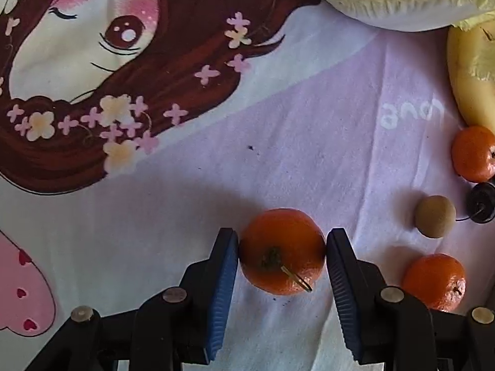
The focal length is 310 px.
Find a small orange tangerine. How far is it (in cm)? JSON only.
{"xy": [282, 252], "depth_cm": 11.4}
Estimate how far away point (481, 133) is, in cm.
16.7
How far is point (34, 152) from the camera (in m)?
0.116
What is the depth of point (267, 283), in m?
0.116
